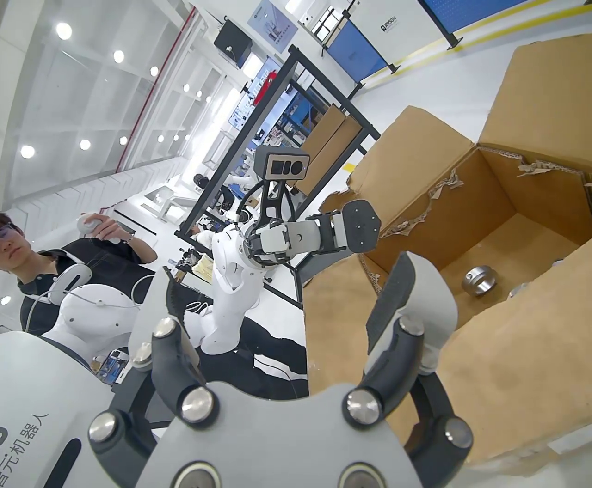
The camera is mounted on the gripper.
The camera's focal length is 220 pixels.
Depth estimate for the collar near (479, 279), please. 33.1 cm.
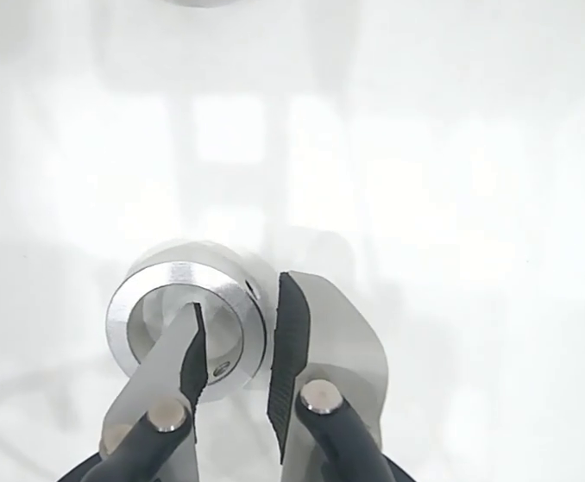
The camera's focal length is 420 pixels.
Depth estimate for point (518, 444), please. 15.6 cm.
